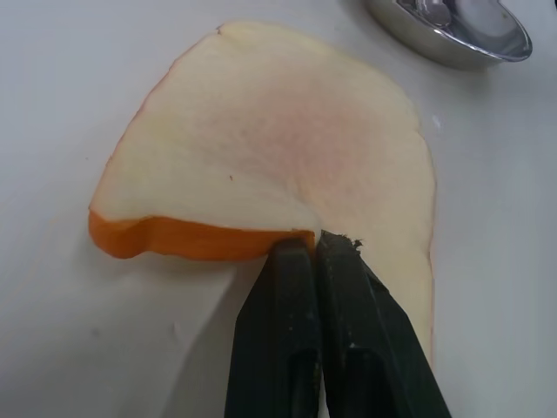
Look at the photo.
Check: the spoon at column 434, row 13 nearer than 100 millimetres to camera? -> no
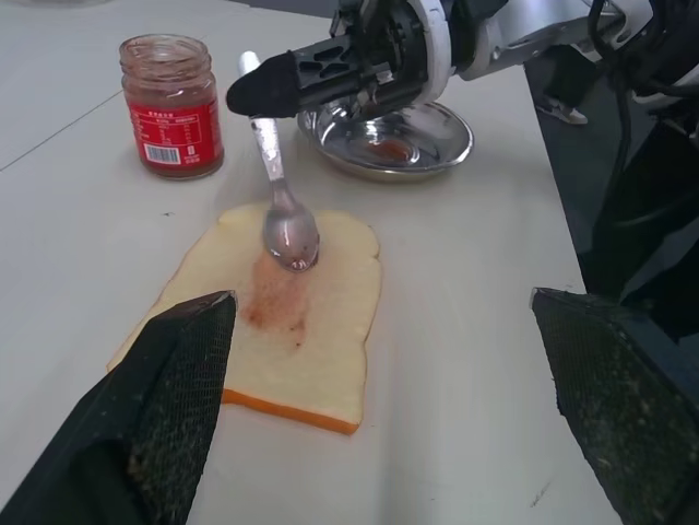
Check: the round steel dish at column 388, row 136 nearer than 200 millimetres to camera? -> no
